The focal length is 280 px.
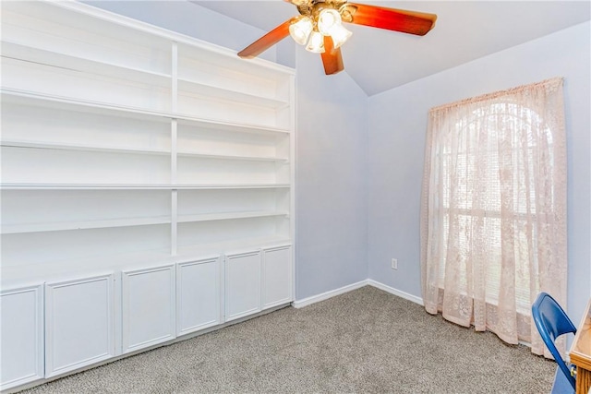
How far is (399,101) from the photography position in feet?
10.3

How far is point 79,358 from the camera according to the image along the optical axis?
1873mm

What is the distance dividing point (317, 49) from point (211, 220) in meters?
1.85

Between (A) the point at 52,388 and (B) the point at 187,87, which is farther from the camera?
(B) the point at 187,87

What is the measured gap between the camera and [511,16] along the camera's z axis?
2.04 metres

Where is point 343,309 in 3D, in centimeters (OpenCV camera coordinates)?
(48, 114, 285)

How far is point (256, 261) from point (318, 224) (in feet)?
2.68

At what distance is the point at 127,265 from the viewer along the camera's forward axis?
206 cm

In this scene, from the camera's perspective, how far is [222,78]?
2.73 m

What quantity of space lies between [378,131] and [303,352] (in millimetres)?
2514

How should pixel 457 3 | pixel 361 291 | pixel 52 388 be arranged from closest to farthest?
pixel 52 388
pixel 457 3
pixel 361 291

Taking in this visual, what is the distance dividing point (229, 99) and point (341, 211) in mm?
1710

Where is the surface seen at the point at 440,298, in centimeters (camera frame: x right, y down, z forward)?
(140, 98, 272)

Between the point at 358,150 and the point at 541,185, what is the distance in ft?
5.84

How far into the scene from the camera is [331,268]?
3.20 metres

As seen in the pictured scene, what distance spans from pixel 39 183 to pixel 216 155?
3.91 ft

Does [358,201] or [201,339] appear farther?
[358,201]

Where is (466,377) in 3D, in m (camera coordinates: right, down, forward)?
(1.12, 1.18, 1.84)

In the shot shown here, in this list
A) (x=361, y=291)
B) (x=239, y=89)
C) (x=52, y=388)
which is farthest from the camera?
(x=361, y=291)

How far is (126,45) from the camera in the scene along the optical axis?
89.0 inches

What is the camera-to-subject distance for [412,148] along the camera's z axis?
3.02 metres

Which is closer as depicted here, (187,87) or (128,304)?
(128,304)

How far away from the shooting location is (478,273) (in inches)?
94.0
